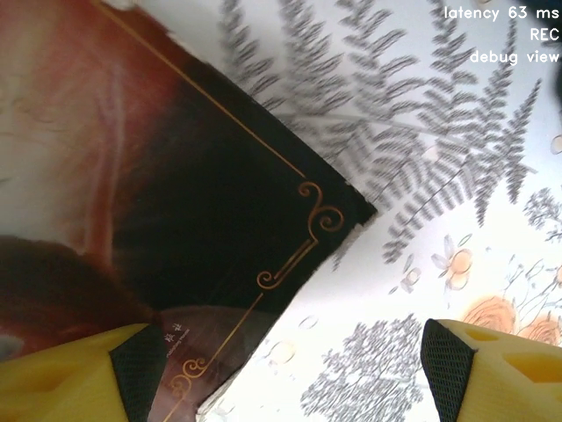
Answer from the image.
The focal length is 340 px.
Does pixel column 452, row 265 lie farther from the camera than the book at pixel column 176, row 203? yes
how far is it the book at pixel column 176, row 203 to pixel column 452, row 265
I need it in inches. approximately 4.4 inches
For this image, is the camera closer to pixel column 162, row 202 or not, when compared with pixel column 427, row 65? yes
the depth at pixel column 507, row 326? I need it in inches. approximately 6.2 inches
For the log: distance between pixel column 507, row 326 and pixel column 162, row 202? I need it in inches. approximately 6.4 inches
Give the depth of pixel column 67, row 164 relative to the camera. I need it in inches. approximately 3.1 inches
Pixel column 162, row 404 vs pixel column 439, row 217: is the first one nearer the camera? yes
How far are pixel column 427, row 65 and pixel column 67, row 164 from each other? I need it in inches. approximately 4.4 inches
